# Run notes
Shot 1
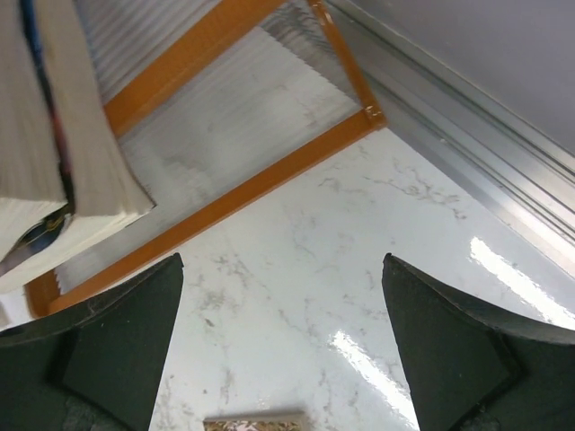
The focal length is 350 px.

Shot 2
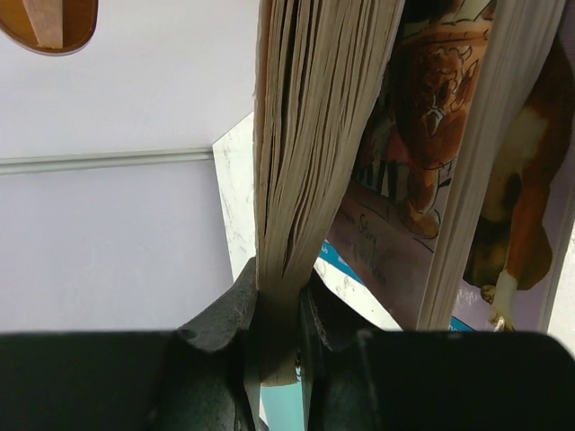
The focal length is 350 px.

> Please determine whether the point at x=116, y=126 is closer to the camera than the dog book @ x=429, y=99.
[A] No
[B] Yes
[A] No
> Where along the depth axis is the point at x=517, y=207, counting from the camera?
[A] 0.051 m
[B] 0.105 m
[B] 0.105 m
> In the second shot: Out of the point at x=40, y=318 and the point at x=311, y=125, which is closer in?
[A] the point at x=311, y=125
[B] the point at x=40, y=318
[A] the point at x=311, y=125
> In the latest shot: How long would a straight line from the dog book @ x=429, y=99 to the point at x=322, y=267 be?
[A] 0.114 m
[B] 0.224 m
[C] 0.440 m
[C] 0.440 m
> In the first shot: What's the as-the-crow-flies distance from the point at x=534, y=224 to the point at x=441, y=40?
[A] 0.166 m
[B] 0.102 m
[A] 0.166 m
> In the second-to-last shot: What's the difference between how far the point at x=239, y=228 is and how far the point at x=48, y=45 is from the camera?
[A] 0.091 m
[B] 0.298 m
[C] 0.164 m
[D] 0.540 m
[C] 0.164 m
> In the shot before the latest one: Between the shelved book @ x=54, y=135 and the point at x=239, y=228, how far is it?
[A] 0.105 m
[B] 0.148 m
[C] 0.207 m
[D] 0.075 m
[C] 0.207 m
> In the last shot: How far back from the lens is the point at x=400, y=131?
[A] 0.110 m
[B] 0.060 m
[A] 0.110 m
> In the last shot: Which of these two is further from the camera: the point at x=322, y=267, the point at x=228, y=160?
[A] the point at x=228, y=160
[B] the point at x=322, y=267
[A] the point at x=228, y=160
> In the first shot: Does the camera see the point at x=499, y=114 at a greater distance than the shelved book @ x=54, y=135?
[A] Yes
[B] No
[A] Yes
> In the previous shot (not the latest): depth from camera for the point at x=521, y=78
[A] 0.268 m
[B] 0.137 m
[A] 0.268 m
